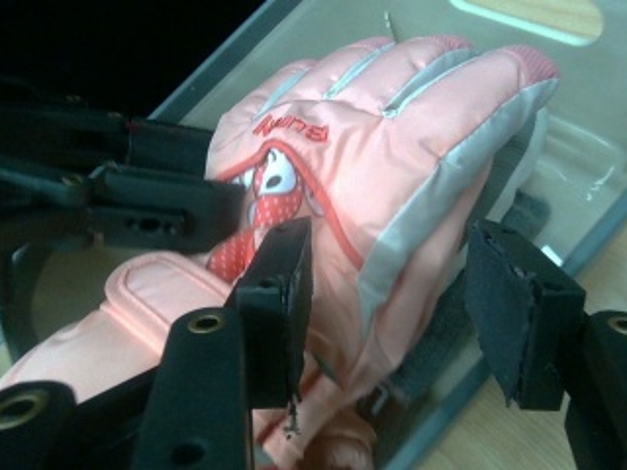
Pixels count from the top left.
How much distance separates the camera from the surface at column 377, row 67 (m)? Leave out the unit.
0.132
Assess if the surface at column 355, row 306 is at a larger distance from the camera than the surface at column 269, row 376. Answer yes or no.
Yes
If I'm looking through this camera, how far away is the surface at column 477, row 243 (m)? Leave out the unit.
0.093
